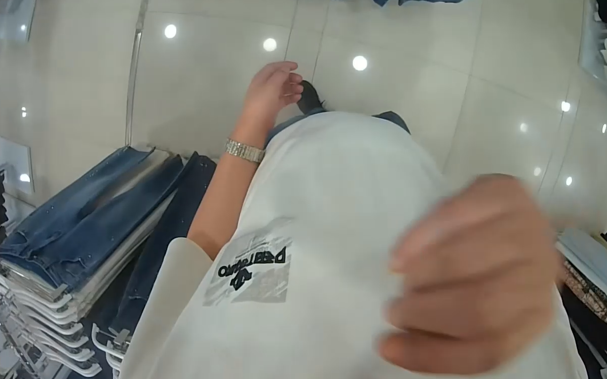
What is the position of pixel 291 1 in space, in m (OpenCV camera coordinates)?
(-0.061, -0.925, 1.318)

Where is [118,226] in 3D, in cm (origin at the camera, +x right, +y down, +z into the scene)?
(-55.0, 12.5, 80.1)

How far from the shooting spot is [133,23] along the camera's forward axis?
1.267 metres

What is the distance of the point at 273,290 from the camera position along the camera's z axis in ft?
0.748

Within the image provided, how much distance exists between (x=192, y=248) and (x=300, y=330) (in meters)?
0.214

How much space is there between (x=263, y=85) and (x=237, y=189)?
0.569 ft

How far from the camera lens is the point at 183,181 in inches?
44.98

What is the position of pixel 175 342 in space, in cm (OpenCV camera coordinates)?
(-10.4, 12.8, 21.6)

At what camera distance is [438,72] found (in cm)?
132.3

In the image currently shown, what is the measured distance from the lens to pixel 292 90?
51.5 cm

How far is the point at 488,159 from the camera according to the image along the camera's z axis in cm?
142.2

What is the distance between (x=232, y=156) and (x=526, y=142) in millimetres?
1735

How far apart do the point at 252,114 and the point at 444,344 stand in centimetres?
42.6

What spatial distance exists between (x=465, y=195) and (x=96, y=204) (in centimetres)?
106.5

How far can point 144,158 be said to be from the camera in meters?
1.303

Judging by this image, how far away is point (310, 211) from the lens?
0.287 m

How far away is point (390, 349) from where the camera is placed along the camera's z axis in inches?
4.37
